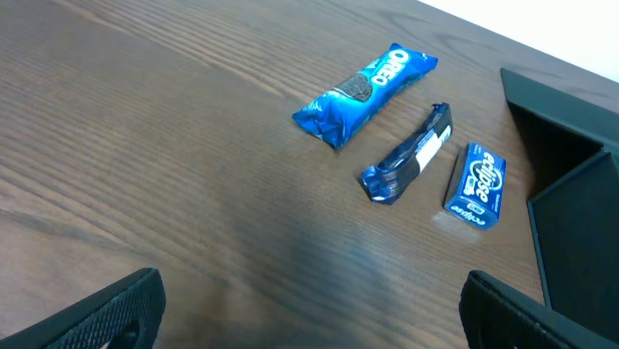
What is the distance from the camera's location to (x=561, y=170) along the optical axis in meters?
0.35

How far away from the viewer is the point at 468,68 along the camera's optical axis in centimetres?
43.3

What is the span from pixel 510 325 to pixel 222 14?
395mm

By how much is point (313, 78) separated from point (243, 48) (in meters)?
0.08

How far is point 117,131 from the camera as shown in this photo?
9.65 inches

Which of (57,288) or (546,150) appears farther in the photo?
(546,150)

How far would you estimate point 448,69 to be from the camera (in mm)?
418

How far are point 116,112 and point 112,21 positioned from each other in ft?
0.42

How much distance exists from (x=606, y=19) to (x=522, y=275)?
0.50 metres

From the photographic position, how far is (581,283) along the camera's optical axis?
0.23 m

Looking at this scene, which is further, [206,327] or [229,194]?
[229,194]

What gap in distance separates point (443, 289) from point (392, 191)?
79 mm

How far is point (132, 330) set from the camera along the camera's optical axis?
83mm

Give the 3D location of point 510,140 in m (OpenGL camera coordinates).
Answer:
(0.224, 0.037, -0.360)

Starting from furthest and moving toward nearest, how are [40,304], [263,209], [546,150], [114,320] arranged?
1. [546,150]
2. [263,209]
3. [40,304]
4. [114,320]

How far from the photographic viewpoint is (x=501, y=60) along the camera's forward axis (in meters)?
0.47

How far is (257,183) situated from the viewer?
0.25 m

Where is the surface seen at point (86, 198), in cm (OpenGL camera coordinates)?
(-14.5, -1.5, -21.0)

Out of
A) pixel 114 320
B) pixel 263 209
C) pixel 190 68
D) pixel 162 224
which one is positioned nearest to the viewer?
pixel 114 320

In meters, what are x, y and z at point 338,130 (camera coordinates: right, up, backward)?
(0.023, 0.035, -0.264)

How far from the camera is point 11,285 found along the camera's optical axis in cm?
17.4

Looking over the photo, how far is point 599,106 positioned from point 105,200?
61.5 centimetres

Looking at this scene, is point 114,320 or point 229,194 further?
point 229,194
